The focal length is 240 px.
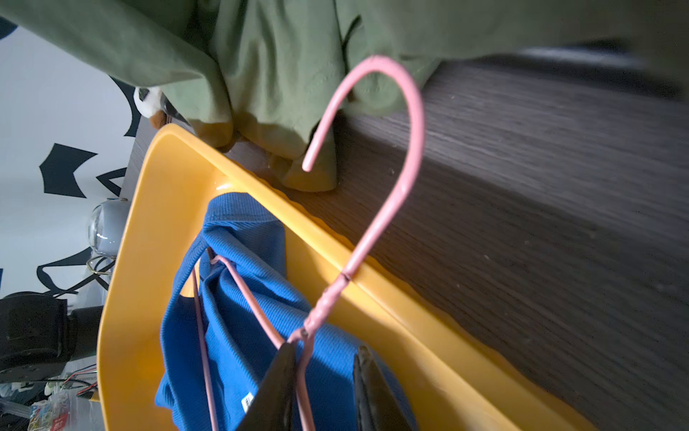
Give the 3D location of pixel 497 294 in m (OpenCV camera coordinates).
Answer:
(0.079, 0.034, 0.115)

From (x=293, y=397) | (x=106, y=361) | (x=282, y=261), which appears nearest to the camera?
(x=293, y=397)

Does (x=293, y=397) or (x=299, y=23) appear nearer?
(x=293, y=397)

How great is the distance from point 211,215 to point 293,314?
0.296 feet

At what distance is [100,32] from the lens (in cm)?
11.8

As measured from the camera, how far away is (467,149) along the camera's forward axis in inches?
5.02

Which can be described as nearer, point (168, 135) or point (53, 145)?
point (168, 135)

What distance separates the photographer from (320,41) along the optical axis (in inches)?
4.62

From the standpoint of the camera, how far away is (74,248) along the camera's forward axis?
55.2cm

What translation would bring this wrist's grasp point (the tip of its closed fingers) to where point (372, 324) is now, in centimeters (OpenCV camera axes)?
(2.4, 1.0, 5.0)

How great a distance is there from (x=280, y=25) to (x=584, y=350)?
0.640ft

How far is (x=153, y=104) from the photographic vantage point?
374 mm

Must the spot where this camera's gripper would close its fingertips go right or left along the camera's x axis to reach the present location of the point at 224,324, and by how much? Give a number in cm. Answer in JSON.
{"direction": "left", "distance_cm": 7.2}

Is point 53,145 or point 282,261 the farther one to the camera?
point 53,145

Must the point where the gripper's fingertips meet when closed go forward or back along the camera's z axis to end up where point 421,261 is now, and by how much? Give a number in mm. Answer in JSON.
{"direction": "forward", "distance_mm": 41}

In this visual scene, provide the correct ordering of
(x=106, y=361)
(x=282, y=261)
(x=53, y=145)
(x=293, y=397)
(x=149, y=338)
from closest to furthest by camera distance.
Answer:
(x=293, y=397), (x=282, y=261), (x=106, y=361), (x=149, y=338), (x=53, y=145)

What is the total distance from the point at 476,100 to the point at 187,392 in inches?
10.38

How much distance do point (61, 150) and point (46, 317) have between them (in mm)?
338

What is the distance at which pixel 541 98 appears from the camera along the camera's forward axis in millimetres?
110

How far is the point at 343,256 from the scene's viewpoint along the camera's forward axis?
8.9cm

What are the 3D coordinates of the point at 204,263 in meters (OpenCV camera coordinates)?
(-0.104, 0.035, 0.197)

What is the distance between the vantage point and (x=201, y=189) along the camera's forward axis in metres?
0.263

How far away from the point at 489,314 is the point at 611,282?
0.146 feet

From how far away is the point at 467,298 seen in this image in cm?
12.1

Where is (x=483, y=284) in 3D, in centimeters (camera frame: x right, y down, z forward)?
(7.5, 3.1, 11.8)

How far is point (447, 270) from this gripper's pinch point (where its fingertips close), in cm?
7.3

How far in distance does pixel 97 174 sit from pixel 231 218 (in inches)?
22.08
